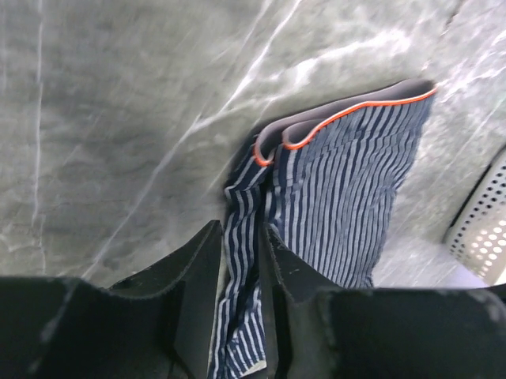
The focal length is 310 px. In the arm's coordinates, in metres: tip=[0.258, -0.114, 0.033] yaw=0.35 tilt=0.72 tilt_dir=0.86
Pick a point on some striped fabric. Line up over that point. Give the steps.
Striped fabric: at (324, 191)
Going straight down, the gripper lands at: (213, 204)
Error right in the image: about 0.089 m
Error up in the image: about -0.023 m (measured in the arm's xy plane; from this camera angle, the point appears above the landing spot)
Image right, in the arm's axes = (cos(yaw), sin(yaw)) = (cos(0.35), sin(0.35)) = (0.939, 0.343)
Image up, in the arm's axes = (-sin(yaw), cos(yaw)) = (-0.343, 0.939)
Move = error right * image right + error up * image up = 0.089 * (0.939, 0.343) + (-0.023) * (-0.343, 0.939) = (0.091, 0.009) m
Goal = tip + move = (0.258, -0.114) + (0.091, 0.009) = (0.349, -0.105) m
Length of the move = sqrt(0.091^2 + 0.009^2) = 0.091 m
Lined up before moving (within 0.02 m)? 0.091 >= 0.02, so no
